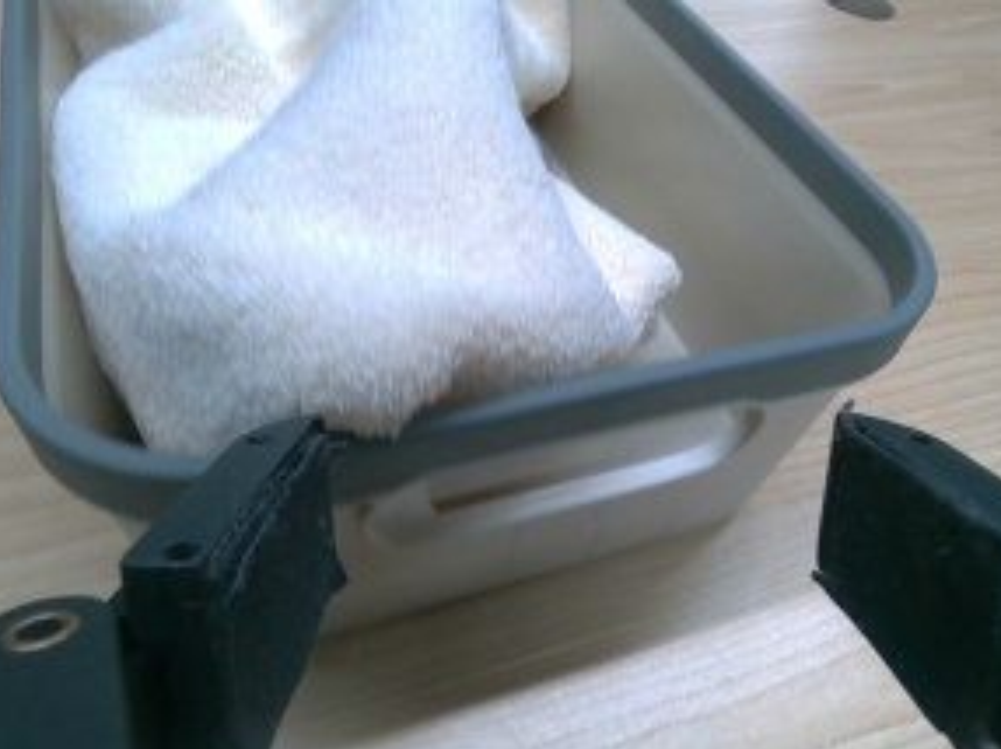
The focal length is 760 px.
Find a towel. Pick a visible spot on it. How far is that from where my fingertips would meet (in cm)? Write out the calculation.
Where the fingertips would meet: pixel (565, 470), depth ~ 11.4 cm
Towel: pixel (344, 264), depth ~ 12.3 cm
Forward = object depth - fingertip depth = 12.3 - 11.4 = 0.9 cm
Right of the fingertips ~ -3.5 cm
Down from the fingertips ~ -3.3 cm
Total distance = sqrt(forward**2 + right**2 + down**2) = sqrt(0.9**2 + (-3.5)**2 + (-3.3)**2) = 4.9 cm
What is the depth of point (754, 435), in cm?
17.0
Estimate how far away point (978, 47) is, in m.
0.479
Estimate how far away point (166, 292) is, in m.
0.126
